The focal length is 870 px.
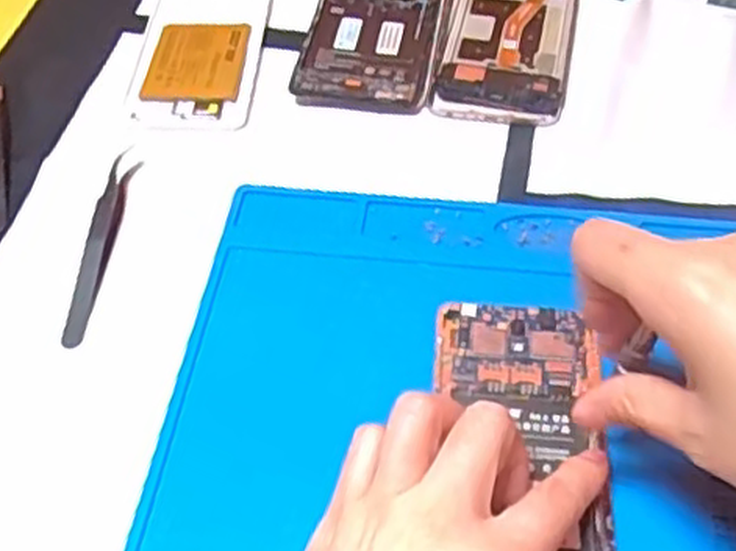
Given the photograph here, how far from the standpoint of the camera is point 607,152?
46.5cm

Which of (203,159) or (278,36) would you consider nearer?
(203,159)

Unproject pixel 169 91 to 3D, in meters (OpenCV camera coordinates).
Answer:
(-0.113, -0.105, 0.496)

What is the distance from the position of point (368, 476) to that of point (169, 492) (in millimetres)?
91

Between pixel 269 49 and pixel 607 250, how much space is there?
31.8 centimetres

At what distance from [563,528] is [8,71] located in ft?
1.376

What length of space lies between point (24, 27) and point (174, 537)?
1.182 feet

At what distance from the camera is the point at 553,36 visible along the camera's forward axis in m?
0.518

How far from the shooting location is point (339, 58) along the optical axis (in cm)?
50.2

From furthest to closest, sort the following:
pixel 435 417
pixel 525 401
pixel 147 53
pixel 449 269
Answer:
pixel 147 53, pixel 449 269, pixel 525 401, pixel 435 417

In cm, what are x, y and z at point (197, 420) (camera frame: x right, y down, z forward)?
(-7.2, 6.2, 37.2)

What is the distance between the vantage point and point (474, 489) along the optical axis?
29.6 centimetres

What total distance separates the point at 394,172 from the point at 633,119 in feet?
0.446

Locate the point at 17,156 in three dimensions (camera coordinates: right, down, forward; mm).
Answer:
(-188, -64, 469)

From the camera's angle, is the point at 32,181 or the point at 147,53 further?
the point at 147,53

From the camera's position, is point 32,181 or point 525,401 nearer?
point 525,401

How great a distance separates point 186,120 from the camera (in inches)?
19.00

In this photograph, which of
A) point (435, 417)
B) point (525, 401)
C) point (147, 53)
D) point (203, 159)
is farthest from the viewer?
point (147, 53)

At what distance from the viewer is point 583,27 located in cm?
52.6

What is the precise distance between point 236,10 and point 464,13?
0.471 ft

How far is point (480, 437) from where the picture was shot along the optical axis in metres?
0.303

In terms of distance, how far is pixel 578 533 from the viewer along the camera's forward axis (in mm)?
331

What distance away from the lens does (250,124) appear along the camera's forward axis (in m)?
0.489
